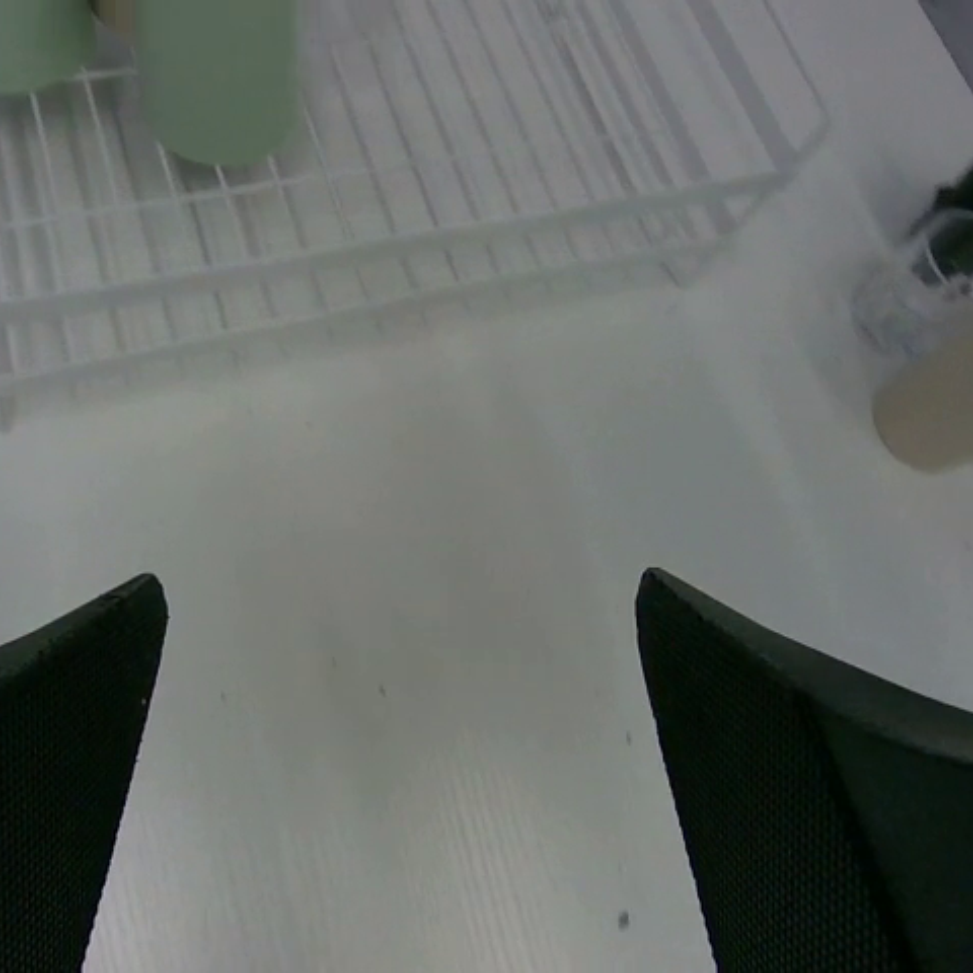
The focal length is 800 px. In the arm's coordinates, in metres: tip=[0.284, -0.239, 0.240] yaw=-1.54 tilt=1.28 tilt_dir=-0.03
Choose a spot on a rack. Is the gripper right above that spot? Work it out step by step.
Rack: pixel (493, 142)
Spot straight below the gripper: (298, 724)
Gap right in the image ≈ 0.103 m
Gap up in the image ≈ 0.351 m
Image right, in the arm's axes = (cos(yaw), sin(yaw)) = (cos(-1.54), sin(-1.54)) = (0.031, -1.000)
Image up, in the arm's axes = (-sin(yaw), cos(yaw)) = (1.000, 0.031)
Move = gap right × image right + gap up × image up = 0.103 × (0.031, -1.000) + 0.351 × (1.000, 0.031) = (0.354, -0.092) m
New position = tip + move = (0.284, -0.239) + (0.354, -0.092) = (0.638, -0.331) m
Distance to move = √(0.354² + (-0.092)²) = 0.366 m
Lined up (within 0.02 m)? 0.366 ≥ 0.02, so no
